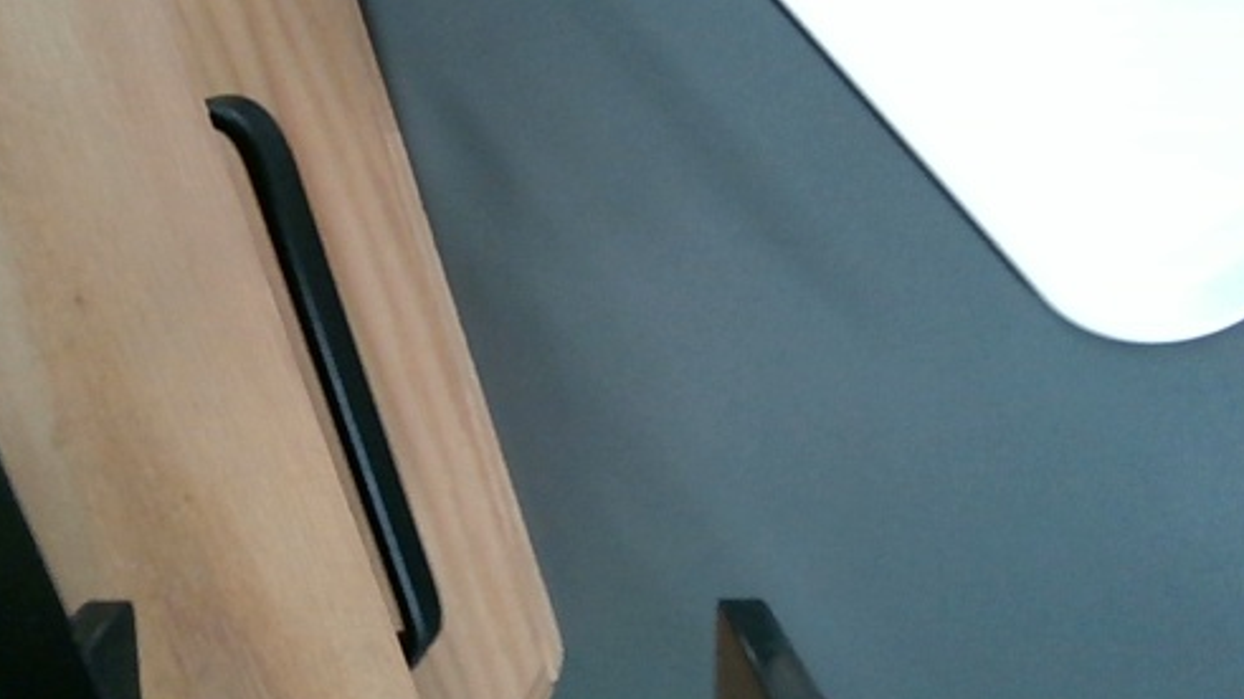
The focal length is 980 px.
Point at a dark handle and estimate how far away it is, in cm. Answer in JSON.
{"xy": [241, 117], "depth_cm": 24.2}
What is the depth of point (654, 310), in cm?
35.3
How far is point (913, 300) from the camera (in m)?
0.317
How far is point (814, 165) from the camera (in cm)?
31.6
